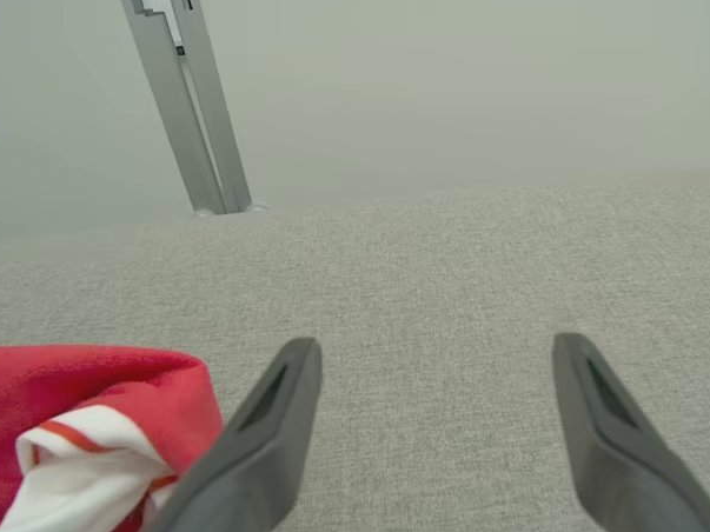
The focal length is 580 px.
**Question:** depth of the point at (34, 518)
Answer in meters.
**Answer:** 0.160 m, roughly.

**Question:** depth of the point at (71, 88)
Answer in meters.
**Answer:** 0.693 m, roughly.

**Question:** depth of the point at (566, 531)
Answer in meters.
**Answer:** 0.185 m, roughly.

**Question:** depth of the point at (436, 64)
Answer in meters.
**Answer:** 0.664 m, roughly.

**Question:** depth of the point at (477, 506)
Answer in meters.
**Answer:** 0.198 m, roughly.

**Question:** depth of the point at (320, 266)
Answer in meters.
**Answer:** 0.354 m, roughly.

